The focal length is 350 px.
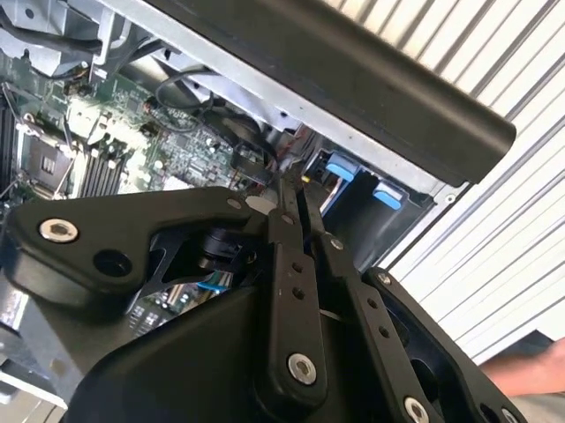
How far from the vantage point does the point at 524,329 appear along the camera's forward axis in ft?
1.380

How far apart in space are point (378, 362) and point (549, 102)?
1.047ft

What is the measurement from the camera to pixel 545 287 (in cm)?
38.2

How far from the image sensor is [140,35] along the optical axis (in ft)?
0.716

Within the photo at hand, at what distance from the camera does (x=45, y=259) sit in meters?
0.063

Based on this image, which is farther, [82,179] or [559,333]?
[559,333]

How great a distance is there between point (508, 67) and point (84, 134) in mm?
411

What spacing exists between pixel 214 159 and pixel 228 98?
122mm

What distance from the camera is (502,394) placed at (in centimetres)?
8.7

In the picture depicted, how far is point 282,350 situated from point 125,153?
0.365m

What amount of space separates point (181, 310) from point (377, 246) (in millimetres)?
332

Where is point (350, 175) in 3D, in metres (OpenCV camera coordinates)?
(0.038, -0.019, 0.192)

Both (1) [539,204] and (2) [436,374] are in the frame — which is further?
(1) [539,204]

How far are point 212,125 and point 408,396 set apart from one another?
0.312 meters

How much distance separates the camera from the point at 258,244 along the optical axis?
0.116 meters

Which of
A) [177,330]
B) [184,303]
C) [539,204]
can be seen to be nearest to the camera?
[177,330]

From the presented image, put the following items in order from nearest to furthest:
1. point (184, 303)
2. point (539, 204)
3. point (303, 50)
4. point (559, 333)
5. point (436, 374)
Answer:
point (436, 374) → point (303, 50) → point (539, 204) → point (184, 303) → point (559, 333)

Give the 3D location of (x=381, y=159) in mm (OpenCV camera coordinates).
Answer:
(51, -25, 176)

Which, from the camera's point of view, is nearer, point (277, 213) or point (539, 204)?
point (277, 213)

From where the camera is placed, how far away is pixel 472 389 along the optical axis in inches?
3.30

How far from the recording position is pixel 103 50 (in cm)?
18.4

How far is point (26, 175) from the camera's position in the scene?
41.9 cm

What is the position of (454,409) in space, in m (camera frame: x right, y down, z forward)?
(0.042, 0.049, 0.085)
